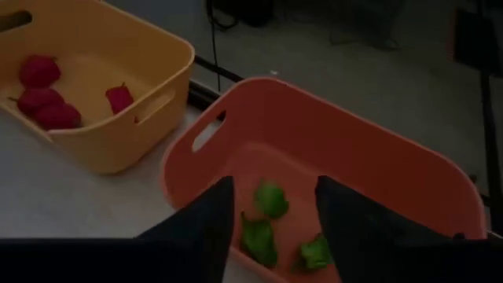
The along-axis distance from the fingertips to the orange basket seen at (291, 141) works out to 13.5 centimetres.
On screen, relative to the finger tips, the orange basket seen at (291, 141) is higher.
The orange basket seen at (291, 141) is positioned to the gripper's right.
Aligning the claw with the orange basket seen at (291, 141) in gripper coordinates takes 2.5 centimetres right and 3.0 centimetres down.
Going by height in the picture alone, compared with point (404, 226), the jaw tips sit higher.
